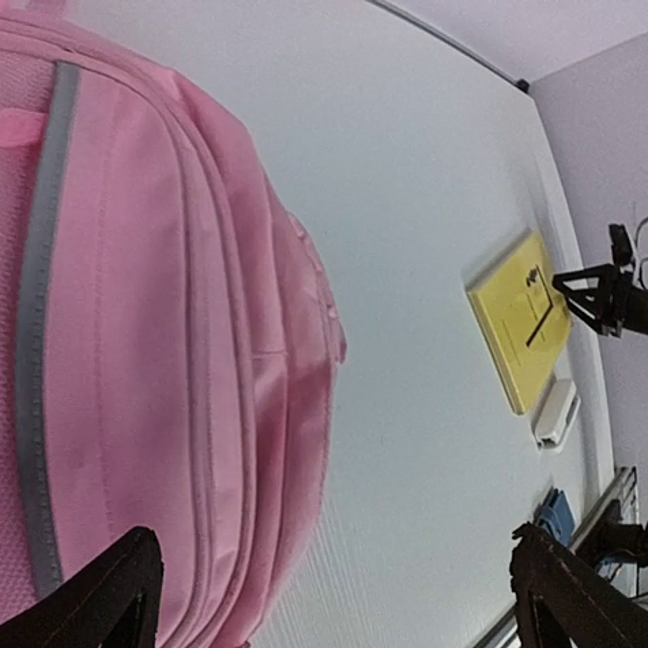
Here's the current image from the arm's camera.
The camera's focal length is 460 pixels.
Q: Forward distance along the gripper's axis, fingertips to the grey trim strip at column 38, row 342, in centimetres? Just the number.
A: 5.0
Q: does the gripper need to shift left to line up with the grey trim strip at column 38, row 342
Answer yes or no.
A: yes
